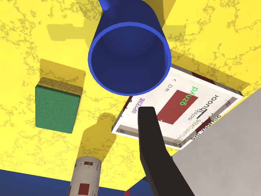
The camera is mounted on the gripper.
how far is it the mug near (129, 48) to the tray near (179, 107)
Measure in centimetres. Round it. 15 cm
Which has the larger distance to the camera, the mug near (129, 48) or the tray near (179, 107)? the tray
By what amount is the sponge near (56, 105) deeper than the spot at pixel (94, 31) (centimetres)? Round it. 5 cm
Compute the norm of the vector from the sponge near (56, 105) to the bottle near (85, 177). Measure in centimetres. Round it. 21 cm
